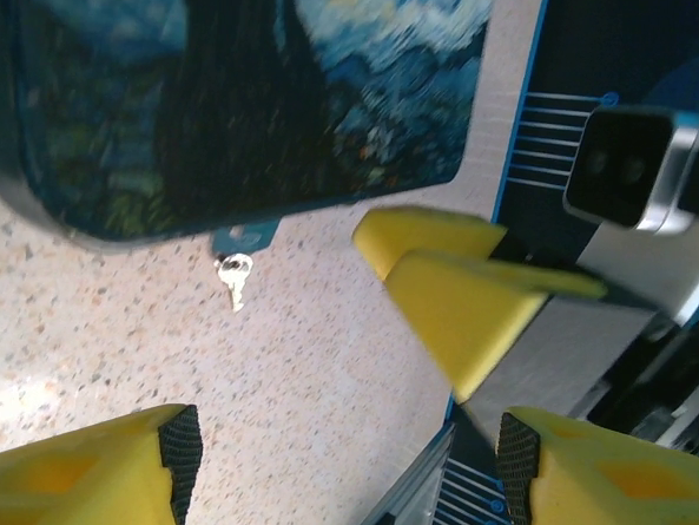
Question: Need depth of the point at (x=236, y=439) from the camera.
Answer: 23.7 centimeters

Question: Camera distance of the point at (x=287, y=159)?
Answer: 10.1 centimeters

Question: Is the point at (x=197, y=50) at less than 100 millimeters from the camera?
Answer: Yes

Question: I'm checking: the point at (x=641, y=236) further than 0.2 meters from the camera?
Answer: No

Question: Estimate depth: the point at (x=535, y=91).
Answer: 59.6 centimeters

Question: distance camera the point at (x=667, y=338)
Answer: 13.9 centimeters

